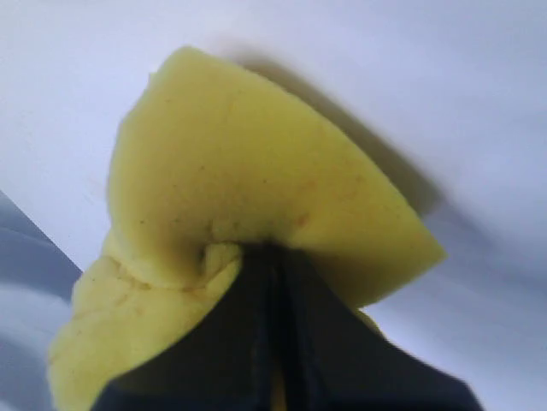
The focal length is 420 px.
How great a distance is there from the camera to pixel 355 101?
129 mm

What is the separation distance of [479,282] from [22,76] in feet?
0.832

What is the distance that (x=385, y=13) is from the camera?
0.105 metres

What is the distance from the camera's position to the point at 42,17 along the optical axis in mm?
180

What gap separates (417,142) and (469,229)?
0.044 m

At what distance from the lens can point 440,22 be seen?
0.327 feet

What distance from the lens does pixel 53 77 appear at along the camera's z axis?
0.717 ft

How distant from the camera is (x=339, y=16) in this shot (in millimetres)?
111

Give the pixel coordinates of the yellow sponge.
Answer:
[255,170]

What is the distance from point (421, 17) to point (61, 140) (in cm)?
25.6

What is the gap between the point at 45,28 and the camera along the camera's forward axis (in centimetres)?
18.5

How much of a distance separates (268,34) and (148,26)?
0.163 feet

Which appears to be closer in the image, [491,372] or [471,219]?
[471,219]

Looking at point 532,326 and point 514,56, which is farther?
point 532,326

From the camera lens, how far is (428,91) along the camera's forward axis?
4.52 inches

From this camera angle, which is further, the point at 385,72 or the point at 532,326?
the point at 532,326

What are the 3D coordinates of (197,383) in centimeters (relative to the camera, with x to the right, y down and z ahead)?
(-1.2, 3.1, 6.8)

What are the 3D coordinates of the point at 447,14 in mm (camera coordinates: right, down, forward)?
(40, -39, 98)
